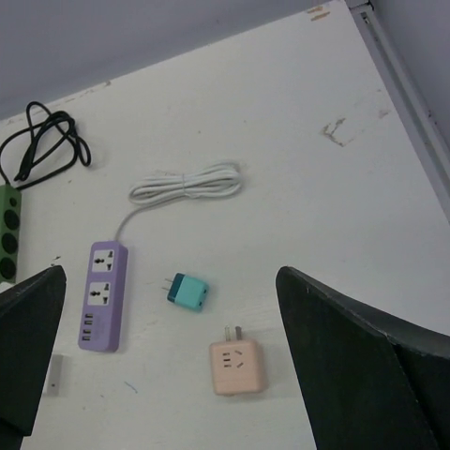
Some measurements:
<question>Quick check: width of the purple socket strip at column 106, row 272? A rough figure will do. Reply in plain English.</question>
<answer>2 inches or so.</answer>
<question>how long is the purple socket strip at column 106, row 272
A rough figure will do. Reply in plain English.</question>
<answer>Around 6 inches long.</answer>
<question>Distance, the green power strip at column 4, row 215 to the purple socket strip at column 106, row 272? A rough figure will do. Reply in plain English.</question>
<answer>Just about 9 inches.</answer>
<question>How far is the purple socket strip at column 106, row 272 from where the picture was taken? A rough figure will do. Reply in plain English.</question>
<answer>The depth is 21 inches.</answer>
